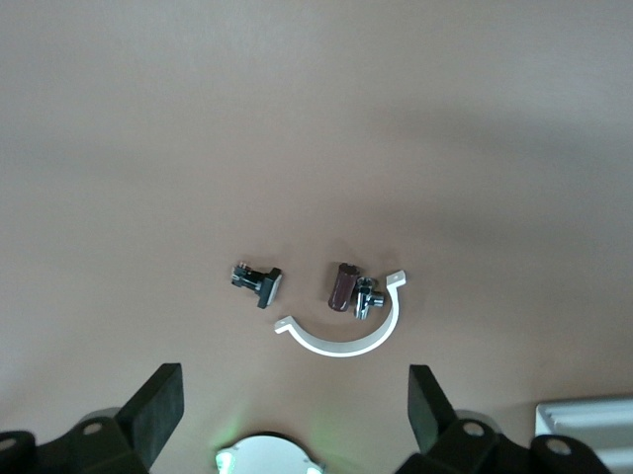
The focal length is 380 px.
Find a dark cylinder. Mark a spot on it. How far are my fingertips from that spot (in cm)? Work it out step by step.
Where the fingertips would meet: pixel (295, 385), depth ≈ 16.4 cm
Dark cylinder: pixel (348, 272), depth ≈ 50.5 cm
Forward = object depth - fingertip depth = 50.5 - 16.4 = 34.1 cm
Right of the fingertips ≈ 4.8 cm
Down from the fingertips ≈ -2.2 cm
Distance = √(forward² + right² + down²) = √(34.1² + 4.8² + (-2.2)²) = 34.5 cm
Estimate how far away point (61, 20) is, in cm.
41.6
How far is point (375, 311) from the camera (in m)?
0.549
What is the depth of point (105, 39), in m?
0.421
